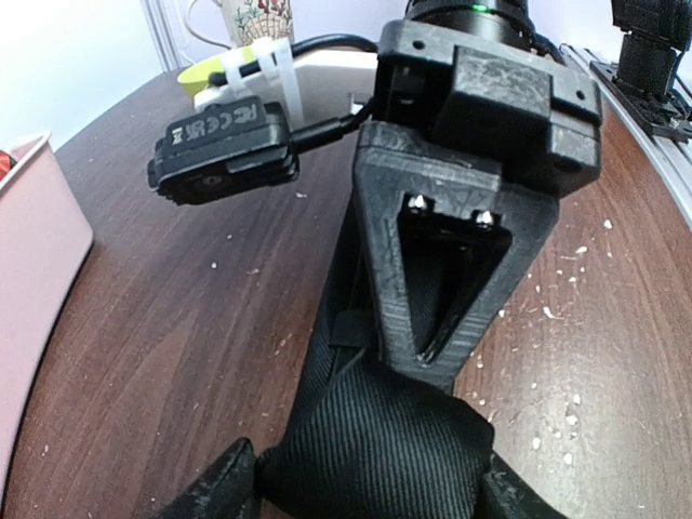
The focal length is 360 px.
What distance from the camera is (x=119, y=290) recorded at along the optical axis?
0.18m

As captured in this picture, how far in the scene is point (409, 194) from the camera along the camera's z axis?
0.10 meters

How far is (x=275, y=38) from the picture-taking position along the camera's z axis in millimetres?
371

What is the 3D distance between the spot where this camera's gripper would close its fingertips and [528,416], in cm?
6.3

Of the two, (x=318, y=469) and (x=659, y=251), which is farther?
(x=659, y=251)

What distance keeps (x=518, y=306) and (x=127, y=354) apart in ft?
0.59

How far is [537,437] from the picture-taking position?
106 mm

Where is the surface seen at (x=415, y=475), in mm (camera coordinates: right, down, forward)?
(14, 47, 73)

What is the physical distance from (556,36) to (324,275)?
57.5cm

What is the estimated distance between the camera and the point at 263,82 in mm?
105

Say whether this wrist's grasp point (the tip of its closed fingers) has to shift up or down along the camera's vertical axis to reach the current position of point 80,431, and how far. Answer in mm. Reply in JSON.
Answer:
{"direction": "down", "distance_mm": 19}

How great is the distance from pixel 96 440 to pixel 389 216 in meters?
0.15

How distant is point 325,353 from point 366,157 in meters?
0.07

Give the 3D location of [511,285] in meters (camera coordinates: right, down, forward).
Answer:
(0.048, 0.005, 0.105)

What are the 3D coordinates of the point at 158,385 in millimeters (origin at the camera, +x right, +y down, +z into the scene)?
(-84, 49, 135)

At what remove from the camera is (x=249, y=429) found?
0.12 m

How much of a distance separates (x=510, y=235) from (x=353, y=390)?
0.06 m

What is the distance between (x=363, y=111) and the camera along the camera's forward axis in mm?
121

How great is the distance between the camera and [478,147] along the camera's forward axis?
98 millimetres

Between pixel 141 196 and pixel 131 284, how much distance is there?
0.10 meters

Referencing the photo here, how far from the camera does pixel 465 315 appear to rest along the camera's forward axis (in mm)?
109

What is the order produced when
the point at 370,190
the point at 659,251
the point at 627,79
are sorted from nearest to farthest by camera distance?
the point at 370,190 < the point at 659,251 < the point at 627,79

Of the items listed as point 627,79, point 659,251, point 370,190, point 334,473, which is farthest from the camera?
point 627,79

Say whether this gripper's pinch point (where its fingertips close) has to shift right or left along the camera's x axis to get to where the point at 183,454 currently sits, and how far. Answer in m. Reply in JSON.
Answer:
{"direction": "left", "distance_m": 0.066}

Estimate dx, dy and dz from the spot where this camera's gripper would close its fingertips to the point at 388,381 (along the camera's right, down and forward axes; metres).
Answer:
(0.008, -0.024, 0.000)

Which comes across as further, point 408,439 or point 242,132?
point 242,132

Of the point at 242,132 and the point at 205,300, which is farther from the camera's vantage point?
the point at 205,300
